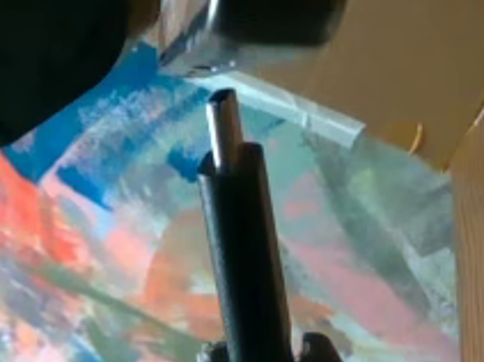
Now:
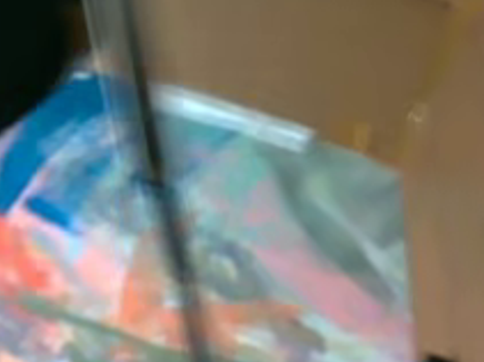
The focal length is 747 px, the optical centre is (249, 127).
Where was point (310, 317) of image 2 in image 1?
[340, 318]
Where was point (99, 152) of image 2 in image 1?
[139, 127]
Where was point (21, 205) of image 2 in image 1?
[54, 173]
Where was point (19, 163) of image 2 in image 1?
[56, 131]
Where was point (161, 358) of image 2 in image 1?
[181, 344]
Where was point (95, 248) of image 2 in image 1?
[125, 225]
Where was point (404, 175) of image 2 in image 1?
[456, 180]
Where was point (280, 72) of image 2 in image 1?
[338, 61]
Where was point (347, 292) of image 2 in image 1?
[381, 296]
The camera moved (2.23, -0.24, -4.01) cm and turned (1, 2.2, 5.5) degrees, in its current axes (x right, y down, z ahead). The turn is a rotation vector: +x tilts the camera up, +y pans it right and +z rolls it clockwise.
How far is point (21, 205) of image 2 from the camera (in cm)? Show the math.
Same point in image 1: (54, 173)
Lens distortion: small
Without the rotation = (54, 173) rotated by (-1, -2.2, -5.5) degrees = (29, 207)
Disparity in x = 29 - 21 = 8 px, too small to triangulate
Depth ≈ 101.1 cm
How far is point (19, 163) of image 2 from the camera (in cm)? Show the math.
Same point in image 1: (56, 131)
Lens distortion: small
Without the rotation = (56, 131) rotated by (-1, -2.2, -5.5) degrees = (27, 164)
Disparity in x = 27 - 19 = 8 px, too small to triangulate
Depth ≈ 97.8 cm
